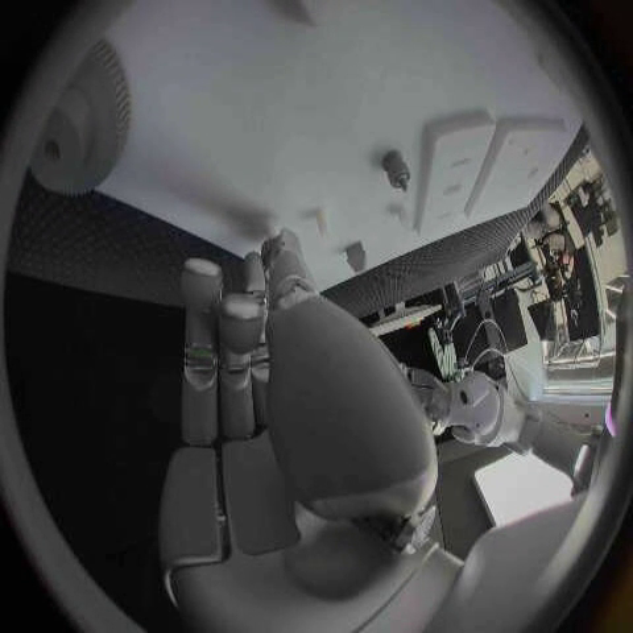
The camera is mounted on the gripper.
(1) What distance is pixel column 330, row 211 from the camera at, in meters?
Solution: 0.13 meters.
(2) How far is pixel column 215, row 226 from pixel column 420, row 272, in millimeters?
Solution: 368 millimeters.
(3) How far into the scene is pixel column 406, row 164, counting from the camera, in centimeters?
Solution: 10 centimeters.
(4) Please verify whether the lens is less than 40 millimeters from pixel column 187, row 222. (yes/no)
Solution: No.
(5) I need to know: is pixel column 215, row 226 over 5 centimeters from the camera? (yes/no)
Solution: Yes.
